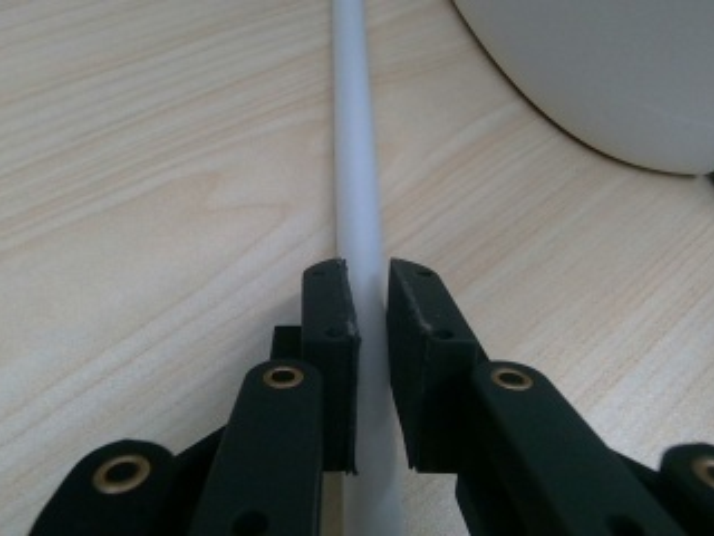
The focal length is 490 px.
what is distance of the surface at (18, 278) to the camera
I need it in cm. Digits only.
11.5
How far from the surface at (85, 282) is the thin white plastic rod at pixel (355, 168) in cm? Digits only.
7.7
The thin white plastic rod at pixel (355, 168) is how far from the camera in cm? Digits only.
13.7
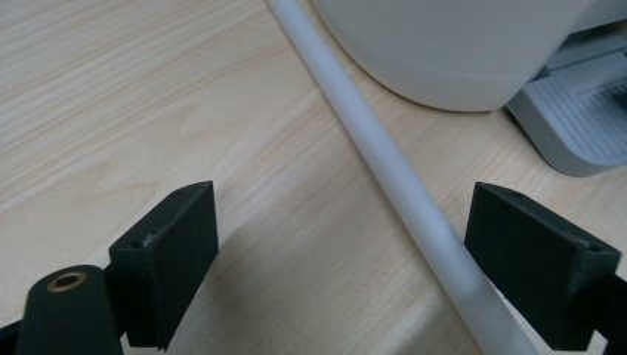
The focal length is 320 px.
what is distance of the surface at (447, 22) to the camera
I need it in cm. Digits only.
9.9
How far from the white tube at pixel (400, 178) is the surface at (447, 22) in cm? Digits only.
5.1
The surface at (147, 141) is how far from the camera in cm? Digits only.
12.8
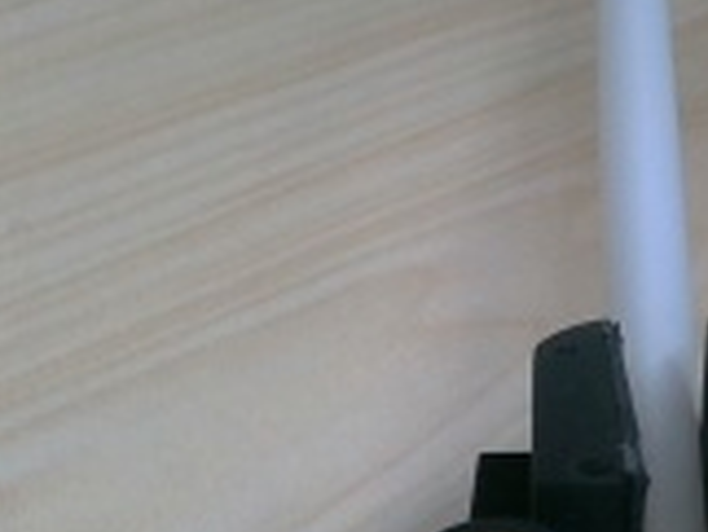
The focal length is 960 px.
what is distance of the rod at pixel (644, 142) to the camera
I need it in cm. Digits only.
11.8
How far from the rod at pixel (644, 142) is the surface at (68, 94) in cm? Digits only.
13.8
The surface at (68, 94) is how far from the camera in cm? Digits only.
21.7
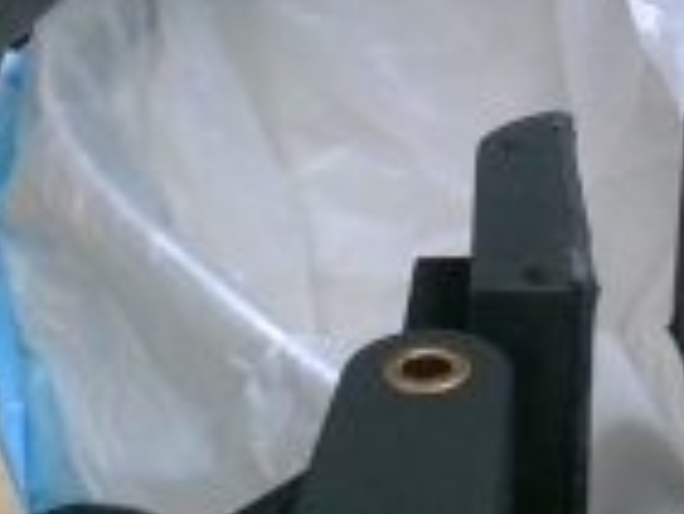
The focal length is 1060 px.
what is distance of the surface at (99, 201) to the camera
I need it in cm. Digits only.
19.1
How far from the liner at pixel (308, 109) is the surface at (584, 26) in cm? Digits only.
7.8
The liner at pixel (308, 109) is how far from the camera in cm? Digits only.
27.6
